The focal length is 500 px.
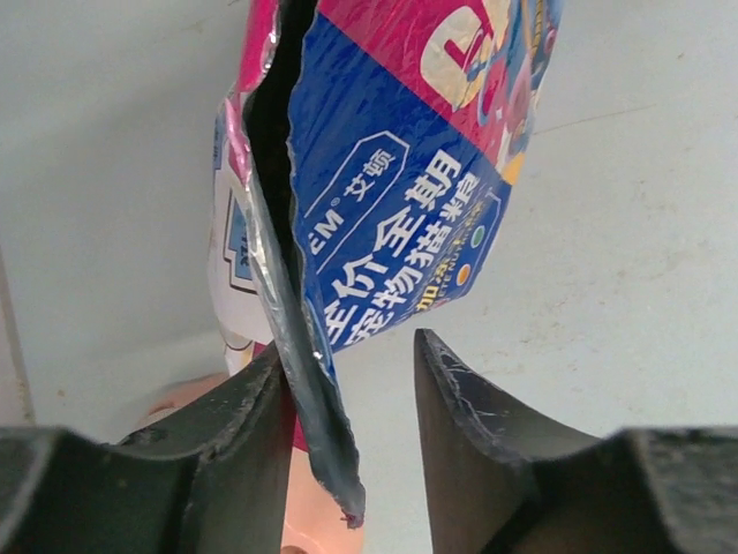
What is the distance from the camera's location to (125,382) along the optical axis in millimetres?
472

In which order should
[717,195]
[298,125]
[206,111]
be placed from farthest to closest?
1. [206,111]
2. [717,195]
3. [298,125]

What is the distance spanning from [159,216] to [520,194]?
319mm

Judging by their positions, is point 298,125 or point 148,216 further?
point 148,216

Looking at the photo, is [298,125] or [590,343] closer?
[298,125]

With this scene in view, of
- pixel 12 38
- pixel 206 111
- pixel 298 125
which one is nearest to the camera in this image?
pixel 298 125

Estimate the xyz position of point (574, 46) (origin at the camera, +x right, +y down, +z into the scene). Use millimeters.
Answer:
(153, -171, 366)

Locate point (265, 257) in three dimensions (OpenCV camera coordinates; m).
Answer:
(-0.021, -0.004, 0.101)

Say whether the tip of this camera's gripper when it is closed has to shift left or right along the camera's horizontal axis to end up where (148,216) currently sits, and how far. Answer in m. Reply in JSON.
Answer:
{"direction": "left", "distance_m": 0.202}

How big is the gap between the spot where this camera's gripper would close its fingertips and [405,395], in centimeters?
27.1

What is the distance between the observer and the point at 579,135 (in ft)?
1.21

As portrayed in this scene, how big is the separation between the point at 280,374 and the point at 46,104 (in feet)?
1.68

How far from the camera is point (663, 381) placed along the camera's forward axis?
1.182 feet

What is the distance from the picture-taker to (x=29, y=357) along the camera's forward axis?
0.50 meters

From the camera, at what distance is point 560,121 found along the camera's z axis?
371 mm

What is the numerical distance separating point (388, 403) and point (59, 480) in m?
0.39

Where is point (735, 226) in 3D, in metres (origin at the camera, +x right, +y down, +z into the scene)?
(0.257, -0.035, 0.346)

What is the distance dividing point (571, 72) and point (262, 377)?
36.1 cm

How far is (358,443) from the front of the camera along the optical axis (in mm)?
418

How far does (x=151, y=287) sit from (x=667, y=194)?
436mm

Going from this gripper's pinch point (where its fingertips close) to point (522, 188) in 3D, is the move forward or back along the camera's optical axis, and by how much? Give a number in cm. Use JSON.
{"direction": "forward", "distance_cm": 23.0}

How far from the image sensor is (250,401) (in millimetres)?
90

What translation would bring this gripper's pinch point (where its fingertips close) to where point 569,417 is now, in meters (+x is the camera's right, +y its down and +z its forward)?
(0.156, 0.089, 0.228)

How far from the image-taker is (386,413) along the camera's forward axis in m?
0.41

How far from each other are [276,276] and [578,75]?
35.0 cm

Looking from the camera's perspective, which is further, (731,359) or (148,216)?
(148,216)

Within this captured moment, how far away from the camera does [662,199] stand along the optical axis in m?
0.36
